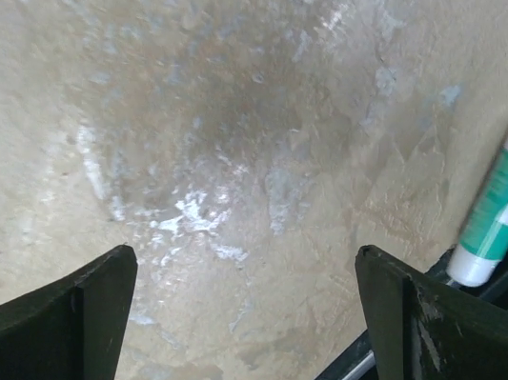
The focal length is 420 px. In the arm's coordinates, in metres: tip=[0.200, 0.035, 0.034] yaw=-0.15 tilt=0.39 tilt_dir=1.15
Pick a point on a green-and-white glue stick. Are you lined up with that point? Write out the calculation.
Green-and-white glue stick: at (507, 201)
Spot straight below the gripper: (237, 237)
Offset right in the image ≈ 0.114 m
Offset up in the image ≈ 0.017 m
Image right, in the arm's axes = (cos(yaw), sin(yaw)) = (cos(-0.15), sin(-0.15)) = (0.989, -0.149)
Image up, in the arm's axes = (-sin(yaw), cos(yaw)) = (0.149, 0.989)
Move = offset right × image right + offset up × image up = 0.114 × (0.989, -0.149) + 0.017 × (0.149, 0.989) = (0.115, 0.000) m
Target = tip + move = (0.200, 0.035) + (0.115, 0.000) = (0.315, 0.035) m
Distance to move = √(0.115² + 0.000²) = 0.115 m
Lined up (within 0.02 m)? 0.115 ≥ 0.02, so no
